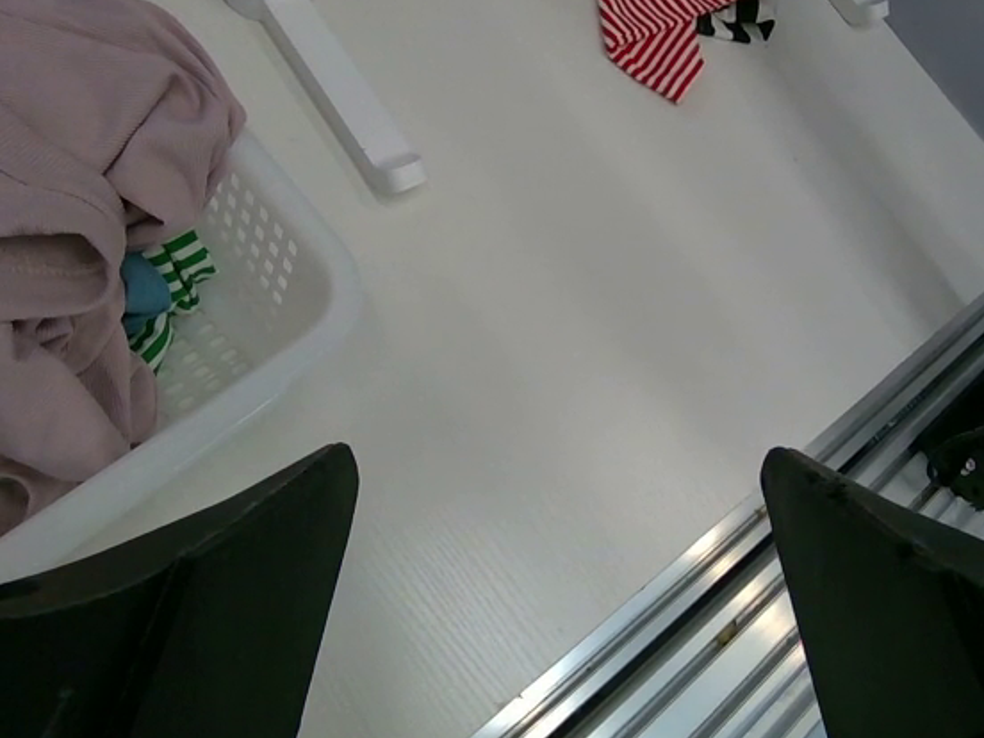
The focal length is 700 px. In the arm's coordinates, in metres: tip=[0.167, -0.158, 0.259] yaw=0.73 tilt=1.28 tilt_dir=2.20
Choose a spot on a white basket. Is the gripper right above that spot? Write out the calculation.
White basket: at (282, 295)
Spot straight below the gripper: (409, 574)
Offset right in the image ≈ -0.083 m
Offset up in the image ≈ 0.124 m
Image right, in the arm's axes = (cos(yaw), sin(yaw)) = (cos(0.73), sin(0.73)) = (0.745, 0.667)
Image up, in the arm's axes = (-sin(yaw), cos(yaw)) = (-0.667, 0.745)
Move = offset right · image right + offset up · image up = -0.083 · (0.745, 0.667) + 0.124 · (-0.667, 0.745) = (-0.145, 0.037) m
Goal = tip + move = (0.167, -0.158) + (-0.145, 0.037) = (0.022, -0.121) m
Length of the move = √((-0.145)² + 0.037²) = 0.150 m
Lined up (within 0.02 m)? 0.150 ≥ 0.02, so no
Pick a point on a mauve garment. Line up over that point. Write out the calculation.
Mauve garment: at (120, 116)
Spot straight below the gripper: (409, 574)
Offset right in the image ≈ -0.148 m
Offset up in the image ≈ 0.158 m
Image right, in the arm's axes = (cos(yaw), sin(yaw)) = (cos(0.73), sin(0.73)) = (0.745, 0.667)
Image up, in the arm's axes = (-sin(yaw), cos(yaw)) = (-0.667, 0.745)
Move = offset right · image right + offset up · image up = -0.148 · (0.745, 0.667) + 0.158 · (-0.667, 0.745) = (-0.216, 0.019) m
Goal = tip + move = (0.167, -0.158) + (-0.216, 0.019) = (-0.049, -0.139) m
Length of the move = √((-0.216)² + 0.019²) = 0.217 m
Lined up to begin with (within 0.02 m)? 0.217 ≥ 0.02, so no
